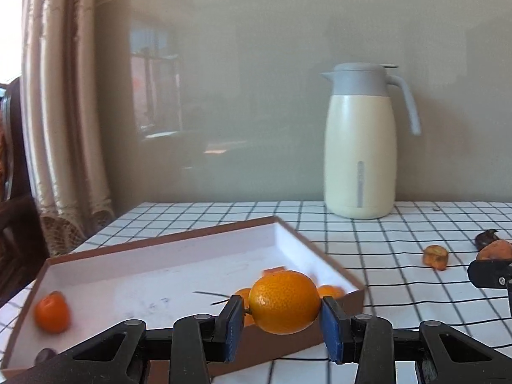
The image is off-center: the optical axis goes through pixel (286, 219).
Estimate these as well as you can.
Q: What is the position of the tall cream thermos jug in cm, measured from the camera along the axes x right, y up, z forward?
A: (13.0, 13.1, 50.3)
